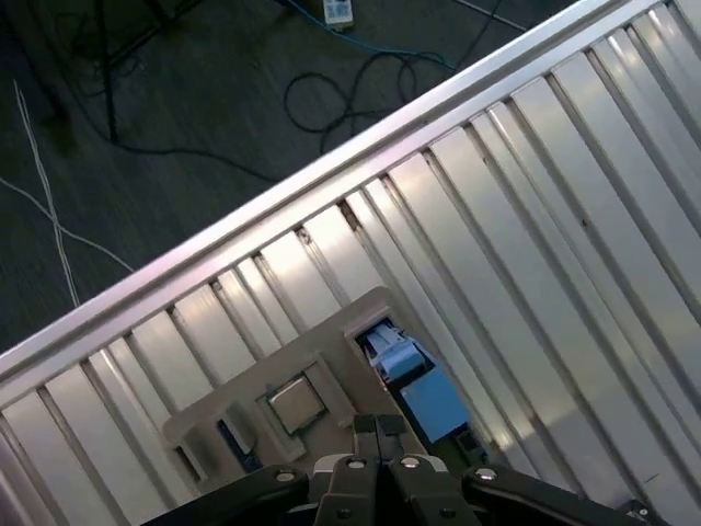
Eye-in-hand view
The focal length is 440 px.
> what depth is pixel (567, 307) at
Around 350 mm.
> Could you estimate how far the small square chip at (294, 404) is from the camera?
Close to 325 mm.
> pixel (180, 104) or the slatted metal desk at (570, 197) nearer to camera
The slatted metal desk at (570, 197) sits closer.
